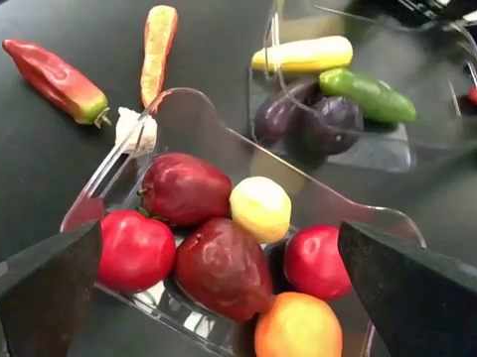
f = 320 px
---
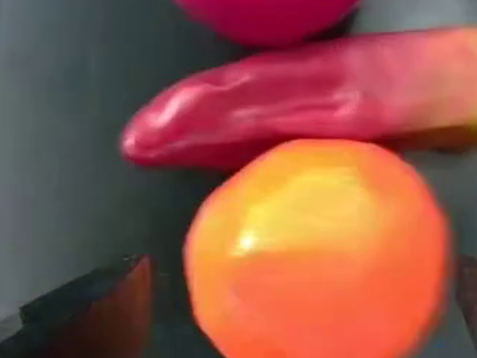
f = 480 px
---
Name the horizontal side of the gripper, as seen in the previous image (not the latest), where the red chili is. left
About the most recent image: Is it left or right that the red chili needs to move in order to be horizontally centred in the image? left
